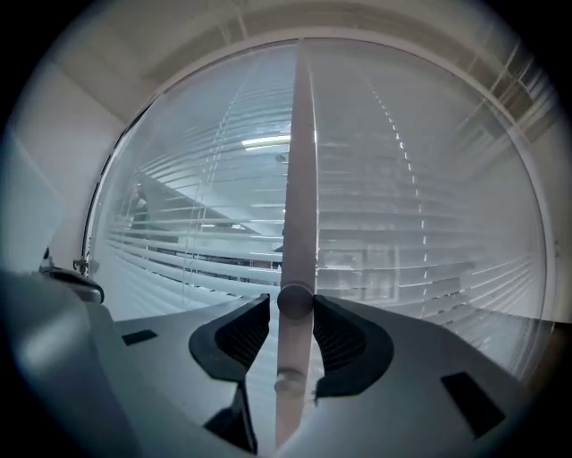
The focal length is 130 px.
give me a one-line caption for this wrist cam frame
A gripper with black fingers reaches toward a round knob on a vertical post in front of slatted window blinds.
What's the as-the-crow-flies distance from the surface at (290, 299) to the surface at (169, 153)?
37.0 cm.
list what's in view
blinds, glass panes, vertical post, round knobs, black gripper fingers, pale walls
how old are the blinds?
Can't tell the age of the blinds from a photo.
